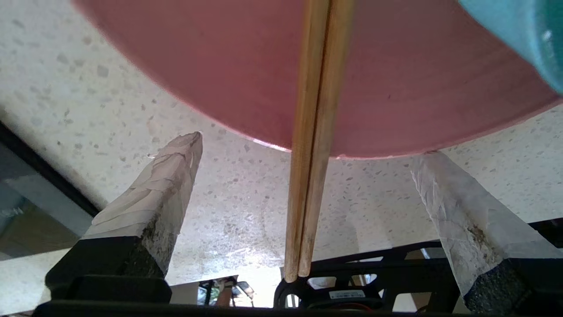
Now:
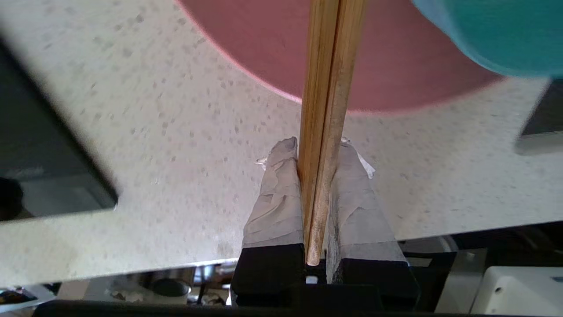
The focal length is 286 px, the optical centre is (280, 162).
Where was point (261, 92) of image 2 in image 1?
hidden
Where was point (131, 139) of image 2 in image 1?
[122, 167]
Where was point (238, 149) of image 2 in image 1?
[249, 168]
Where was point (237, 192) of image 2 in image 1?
[250, 210]
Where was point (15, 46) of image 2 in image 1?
out of view
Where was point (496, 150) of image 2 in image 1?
[546, 148]
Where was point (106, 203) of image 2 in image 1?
hidden
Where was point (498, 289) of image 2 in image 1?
hidden
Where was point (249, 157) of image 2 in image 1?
[262, 176]
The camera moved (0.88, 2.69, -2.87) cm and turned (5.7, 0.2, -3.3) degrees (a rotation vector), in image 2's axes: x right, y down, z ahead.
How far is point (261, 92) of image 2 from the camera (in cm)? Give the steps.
Same point in image 1: hidden, so can't triangulate
Estimated depth ~ 16.3 cm
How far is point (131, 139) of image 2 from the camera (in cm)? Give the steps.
Same point in image 1: (122, 167)
Lens distortion: small
With the camera's turn undone = (122, 167) rotated by (-5.7, -0.2, 3.3) degrees = (119, 186)
Disparity in y = 186 - 139 = 47 px
Pixels from centre = 186 - 162 = 24 px
Depth = (focal length * move down - pixels from centre * move ahead) / disparity = (286 * 2.69 - 24 * (-2.87)) / 47 = (769.34 - (-68.88)) / 47 = 838.22 / 47 = 17.8 cm
